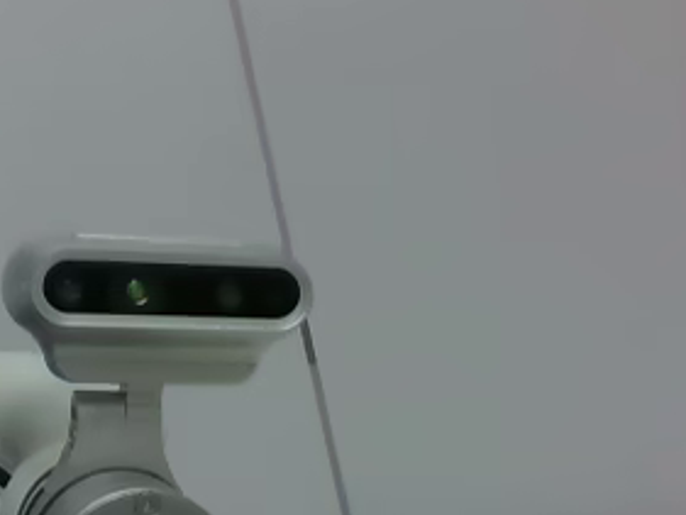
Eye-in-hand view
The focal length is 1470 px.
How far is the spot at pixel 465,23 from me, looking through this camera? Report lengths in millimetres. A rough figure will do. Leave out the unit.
914
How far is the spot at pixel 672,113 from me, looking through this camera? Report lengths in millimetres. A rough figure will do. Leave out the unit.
946
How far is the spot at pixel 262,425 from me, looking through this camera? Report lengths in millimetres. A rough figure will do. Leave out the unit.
882
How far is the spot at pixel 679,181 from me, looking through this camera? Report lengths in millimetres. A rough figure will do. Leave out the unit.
948
